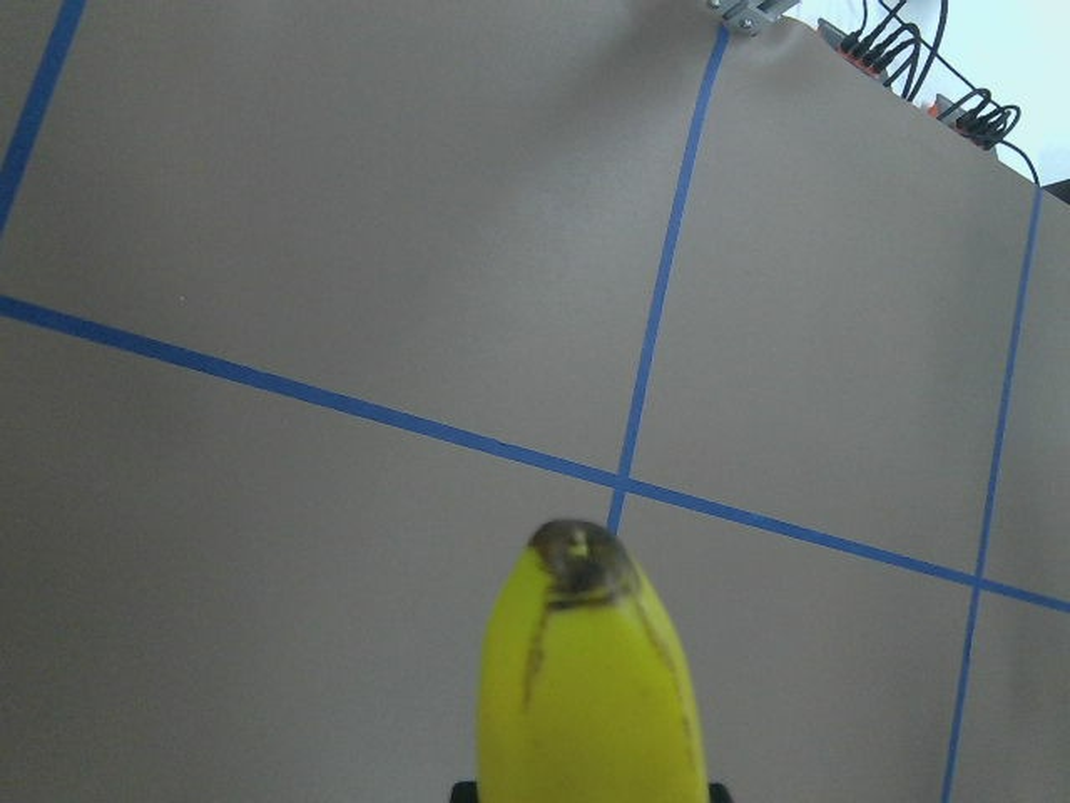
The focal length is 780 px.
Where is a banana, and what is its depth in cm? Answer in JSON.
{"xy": [589, 715], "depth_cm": 14.7}
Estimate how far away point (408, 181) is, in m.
0.495
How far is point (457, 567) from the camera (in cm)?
50.0
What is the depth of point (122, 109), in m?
0.427
